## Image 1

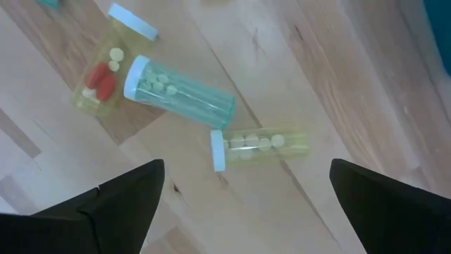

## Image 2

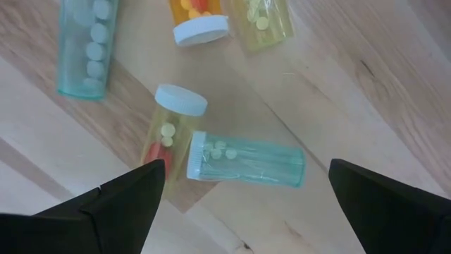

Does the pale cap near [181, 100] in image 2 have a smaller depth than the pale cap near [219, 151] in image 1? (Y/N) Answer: Y
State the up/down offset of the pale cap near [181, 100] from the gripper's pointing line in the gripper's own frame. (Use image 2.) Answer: 3.0 cm up
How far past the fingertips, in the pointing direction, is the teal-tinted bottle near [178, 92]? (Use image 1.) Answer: 4.0 cm
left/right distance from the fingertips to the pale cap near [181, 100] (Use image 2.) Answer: 3.2 cm left
